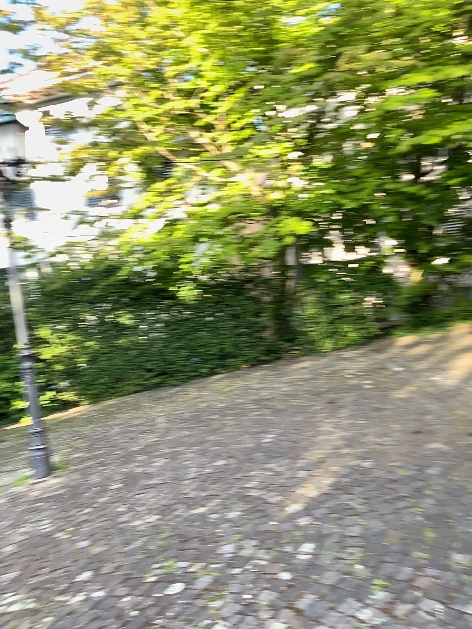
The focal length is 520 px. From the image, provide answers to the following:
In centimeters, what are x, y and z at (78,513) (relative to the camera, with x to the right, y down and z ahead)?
(-112, 148, 376)

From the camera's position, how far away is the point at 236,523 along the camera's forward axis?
10.0 ft

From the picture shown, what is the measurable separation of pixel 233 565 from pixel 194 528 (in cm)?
57

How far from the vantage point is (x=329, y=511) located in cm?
293

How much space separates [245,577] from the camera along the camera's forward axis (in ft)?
8.03

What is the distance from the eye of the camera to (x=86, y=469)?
4.98 m

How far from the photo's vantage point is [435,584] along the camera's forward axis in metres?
2.11

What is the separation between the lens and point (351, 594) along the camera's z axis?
2.14 metres

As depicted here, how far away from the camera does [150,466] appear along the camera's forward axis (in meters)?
4.58

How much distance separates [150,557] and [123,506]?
0.95 meters

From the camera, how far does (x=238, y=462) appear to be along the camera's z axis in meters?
4.25

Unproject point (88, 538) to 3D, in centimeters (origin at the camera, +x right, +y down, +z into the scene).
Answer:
(-91, 144, 326)

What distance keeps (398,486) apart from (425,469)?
0.30m

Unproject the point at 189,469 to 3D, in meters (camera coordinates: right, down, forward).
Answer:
(-0.37, 1.33, 4.29)

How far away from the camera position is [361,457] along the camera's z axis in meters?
3.73
